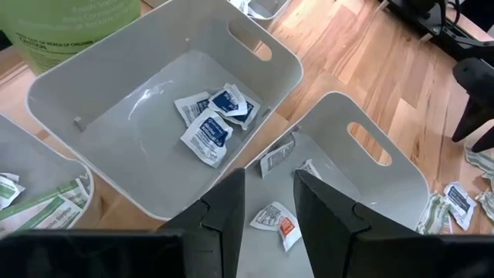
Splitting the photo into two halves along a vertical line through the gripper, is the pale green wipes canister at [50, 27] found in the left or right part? left
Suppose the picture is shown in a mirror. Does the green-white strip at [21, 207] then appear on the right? yes
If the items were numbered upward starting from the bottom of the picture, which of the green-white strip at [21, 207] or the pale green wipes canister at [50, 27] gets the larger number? the pale green wipes canister
